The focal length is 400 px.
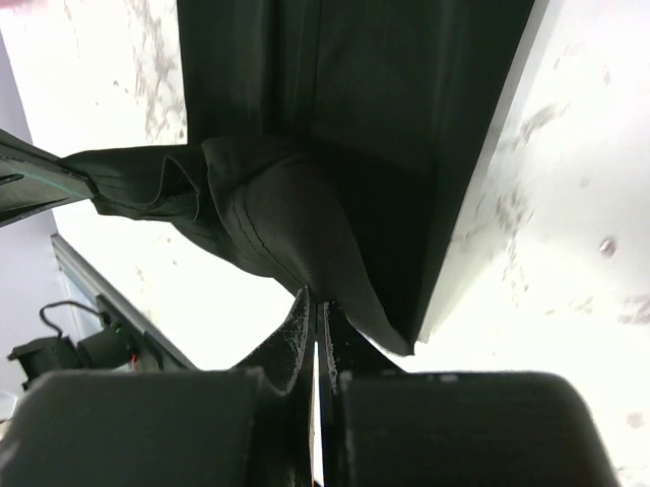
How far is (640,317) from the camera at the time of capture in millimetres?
152

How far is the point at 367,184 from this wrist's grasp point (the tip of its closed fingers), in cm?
8.8

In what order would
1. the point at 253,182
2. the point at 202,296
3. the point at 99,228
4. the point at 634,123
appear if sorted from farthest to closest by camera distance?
the point at 99,228 → the point at 202,296 → the point at 253,182 → the point at 634,123

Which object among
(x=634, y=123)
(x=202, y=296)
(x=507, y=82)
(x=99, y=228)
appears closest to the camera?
(x=634, y=123)

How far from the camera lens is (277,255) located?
0.170m

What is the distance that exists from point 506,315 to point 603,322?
0.039m

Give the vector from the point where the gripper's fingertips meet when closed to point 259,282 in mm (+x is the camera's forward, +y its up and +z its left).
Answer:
(174, -10, 50)

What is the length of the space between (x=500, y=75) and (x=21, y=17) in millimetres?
586

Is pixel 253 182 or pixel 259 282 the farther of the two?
pixel 259 282

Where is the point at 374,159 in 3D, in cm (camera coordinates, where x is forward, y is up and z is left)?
(20.7, 4.4, -2.7)

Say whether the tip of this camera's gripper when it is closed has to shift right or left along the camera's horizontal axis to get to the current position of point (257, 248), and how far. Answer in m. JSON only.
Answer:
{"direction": "left", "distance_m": 0.029}

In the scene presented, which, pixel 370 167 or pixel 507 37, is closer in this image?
pixel 507 37

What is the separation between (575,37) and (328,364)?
0.143 m

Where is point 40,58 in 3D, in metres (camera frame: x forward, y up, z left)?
(0.488, 0.232, 0.352)

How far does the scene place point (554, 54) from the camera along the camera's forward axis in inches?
5.64

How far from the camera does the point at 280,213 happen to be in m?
0.170

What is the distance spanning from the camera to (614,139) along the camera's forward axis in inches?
5.50

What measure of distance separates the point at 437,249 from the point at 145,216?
16.5 cm

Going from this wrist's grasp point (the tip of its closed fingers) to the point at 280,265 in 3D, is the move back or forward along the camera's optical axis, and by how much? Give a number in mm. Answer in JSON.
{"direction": "forward", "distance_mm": 24}

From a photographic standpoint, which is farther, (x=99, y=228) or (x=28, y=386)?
(x=99, y=228)

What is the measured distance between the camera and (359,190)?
219mm

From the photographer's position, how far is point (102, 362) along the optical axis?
0.558 metres

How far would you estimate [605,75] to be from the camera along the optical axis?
0.445 ft

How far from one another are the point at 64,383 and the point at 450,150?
17.3 centimetres

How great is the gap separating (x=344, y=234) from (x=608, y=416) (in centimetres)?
14.1

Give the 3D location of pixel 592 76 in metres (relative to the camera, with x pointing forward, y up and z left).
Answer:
(0.138, 0.059, -0.095)

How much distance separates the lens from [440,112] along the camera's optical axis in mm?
174
